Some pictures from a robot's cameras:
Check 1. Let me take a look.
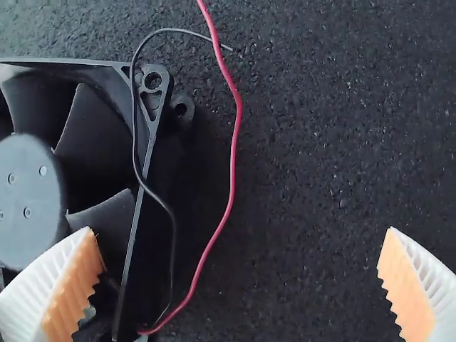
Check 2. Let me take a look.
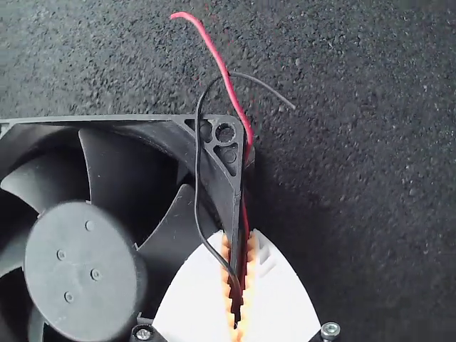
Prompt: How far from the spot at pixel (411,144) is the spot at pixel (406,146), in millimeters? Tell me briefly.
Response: roughly 2 millimeters

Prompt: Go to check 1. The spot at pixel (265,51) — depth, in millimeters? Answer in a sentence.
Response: The camera is 127 millimeters from the spot at pixel (265,51).

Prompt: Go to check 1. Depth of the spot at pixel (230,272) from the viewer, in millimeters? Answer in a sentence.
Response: It's about 122 millimeters away.

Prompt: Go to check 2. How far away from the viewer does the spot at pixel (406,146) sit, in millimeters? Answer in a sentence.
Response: It's roughly 119 millimeters from the lens.

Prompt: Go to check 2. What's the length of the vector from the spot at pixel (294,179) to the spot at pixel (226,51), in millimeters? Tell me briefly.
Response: Close to 50 millimeters.

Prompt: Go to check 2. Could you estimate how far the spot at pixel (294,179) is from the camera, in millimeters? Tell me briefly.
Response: Approximately 123 millimeters.

